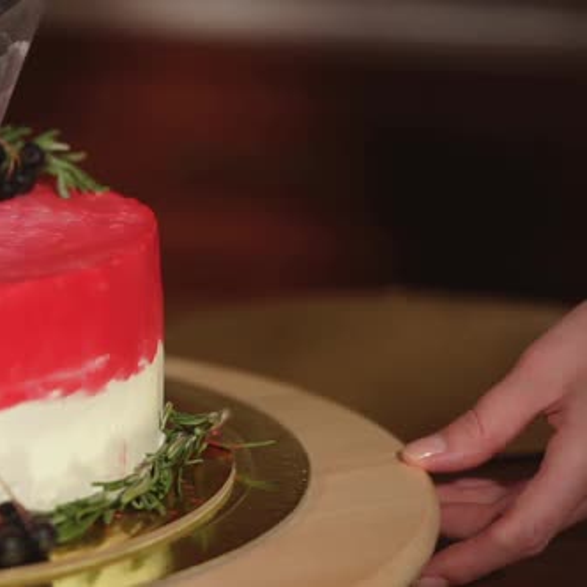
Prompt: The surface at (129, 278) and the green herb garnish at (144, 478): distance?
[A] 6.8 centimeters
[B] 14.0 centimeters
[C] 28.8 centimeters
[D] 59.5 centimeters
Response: [A]

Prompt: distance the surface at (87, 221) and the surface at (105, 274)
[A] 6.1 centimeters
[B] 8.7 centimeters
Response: [A]

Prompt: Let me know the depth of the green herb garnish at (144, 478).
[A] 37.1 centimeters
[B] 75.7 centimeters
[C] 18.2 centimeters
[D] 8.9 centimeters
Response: [B]

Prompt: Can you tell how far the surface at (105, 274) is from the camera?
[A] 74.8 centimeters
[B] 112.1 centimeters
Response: [A]

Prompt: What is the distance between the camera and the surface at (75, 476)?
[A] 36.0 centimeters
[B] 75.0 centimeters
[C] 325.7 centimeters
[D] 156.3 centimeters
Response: [B]

